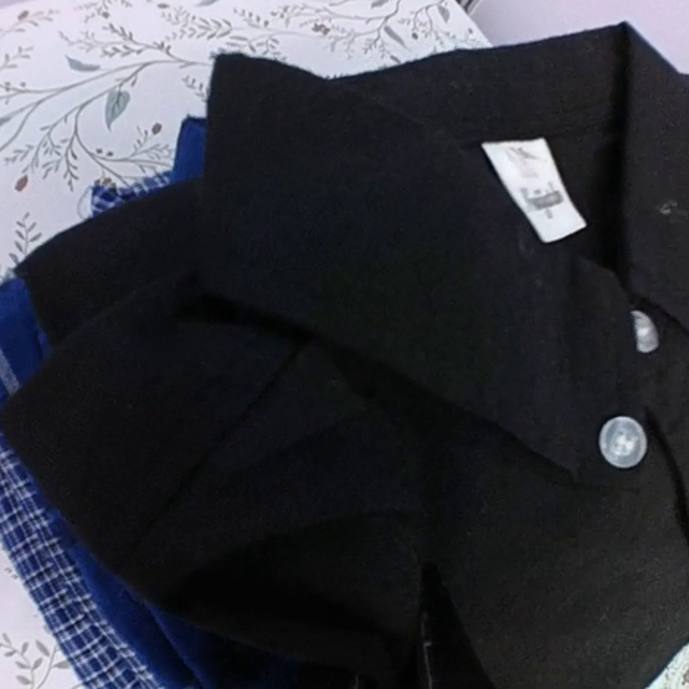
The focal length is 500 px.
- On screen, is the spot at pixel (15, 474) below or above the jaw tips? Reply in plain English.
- The spot at pixel (15, 474) appears above the jaw tips in the picture.
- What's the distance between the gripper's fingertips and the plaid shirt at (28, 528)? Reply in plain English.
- The plaid shirt at (28, 528) sits 4.2 inches from the gripper's fingertips.
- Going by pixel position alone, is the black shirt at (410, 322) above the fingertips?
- Yes.
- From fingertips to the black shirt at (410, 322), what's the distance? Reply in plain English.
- Distance from the fingertips to the black shirt at (410, 322): 2.1 inches.
